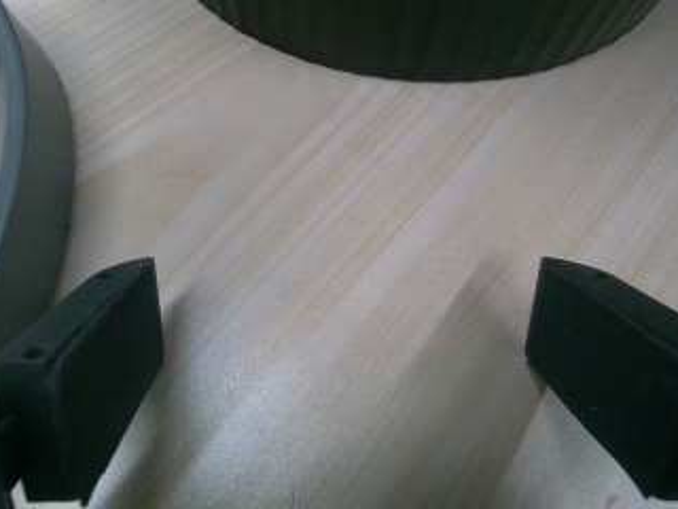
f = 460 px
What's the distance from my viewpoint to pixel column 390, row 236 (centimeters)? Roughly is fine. 12 centimeters
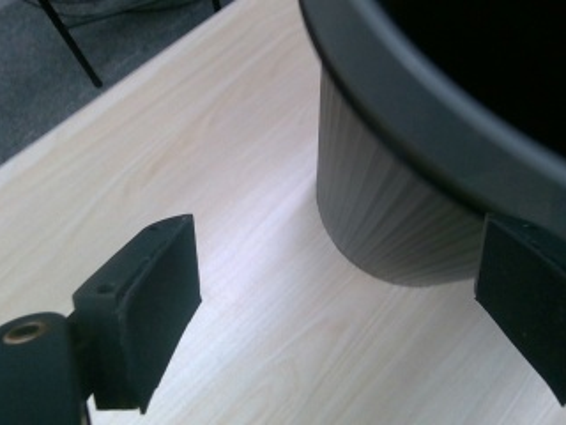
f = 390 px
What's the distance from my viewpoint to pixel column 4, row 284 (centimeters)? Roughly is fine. 37 centimeters
